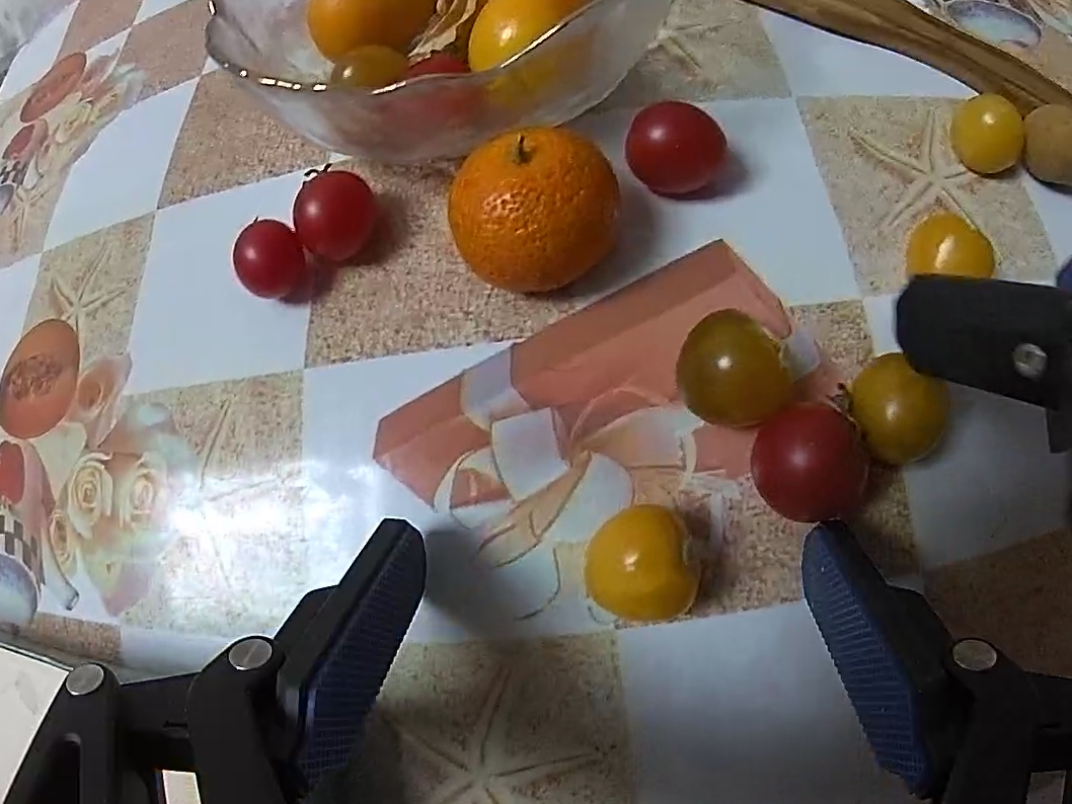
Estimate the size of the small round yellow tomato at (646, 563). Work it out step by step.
Actual size: about 1.9 cm
Endpoints: (585, 563), (692, 563)
Size in the image = 692 - 585 = 107 px
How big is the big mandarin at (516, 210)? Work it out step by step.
Actual size: about 3.5 cm
Endpoints: (448, 210), (618, 210)
Size in the image = 618 - 448 = 170 px
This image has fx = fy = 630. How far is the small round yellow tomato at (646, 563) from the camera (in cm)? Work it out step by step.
Depth = focal length * actual size / size in the image = 630 * 1.9 / 107 = 11.2 cm
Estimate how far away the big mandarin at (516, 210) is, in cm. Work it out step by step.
Depth = focal length * actual size / size in the image = 630 * 3.5 / 170 = 13.0 cm
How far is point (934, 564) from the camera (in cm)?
11.8
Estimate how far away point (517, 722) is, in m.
0.111
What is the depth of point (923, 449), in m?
0.113
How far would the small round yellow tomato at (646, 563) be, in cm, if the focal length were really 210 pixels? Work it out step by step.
Depth = focal length * actual size / size in the image = 210 * 1.9 / 107 = 3.7 cm
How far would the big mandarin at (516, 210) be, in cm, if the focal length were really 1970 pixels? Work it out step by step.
Depth = focal length * actual size / size in the image = 1970 * 3.5 / 170 = 40.6 cm
